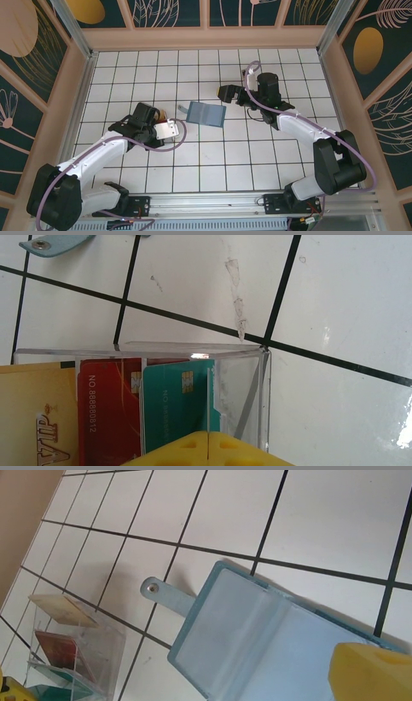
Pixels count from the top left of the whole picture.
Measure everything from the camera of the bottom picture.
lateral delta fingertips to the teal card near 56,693 left 10.2 cm
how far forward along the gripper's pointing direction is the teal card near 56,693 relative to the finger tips 15.8 cm
